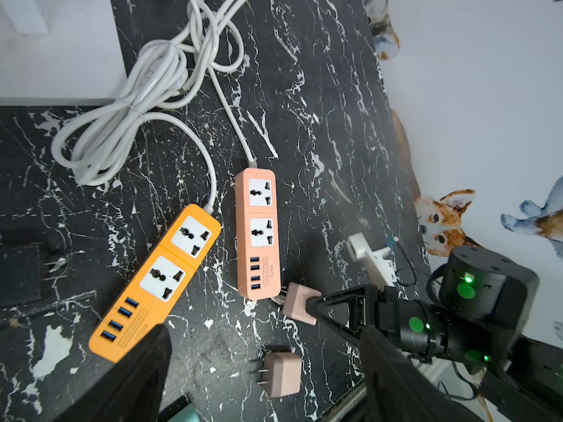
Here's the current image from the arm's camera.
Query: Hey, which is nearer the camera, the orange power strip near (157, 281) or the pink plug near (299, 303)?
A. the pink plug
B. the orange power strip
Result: B. the orange power strip
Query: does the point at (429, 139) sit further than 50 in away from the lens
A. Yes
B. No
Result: B. No
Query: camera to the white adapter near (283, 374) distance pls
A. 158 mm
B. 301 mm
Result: B. 301 mm
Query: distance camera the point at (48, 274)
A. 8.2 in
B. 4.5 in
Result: A. 8.2 in
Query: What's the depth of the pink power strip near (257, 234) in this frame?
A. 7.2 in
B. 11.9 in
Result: B. 11.9 in
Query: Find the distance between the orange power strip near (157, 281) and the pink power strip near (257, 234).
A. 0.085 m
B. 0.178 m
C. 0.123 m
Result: C. 0.123 m
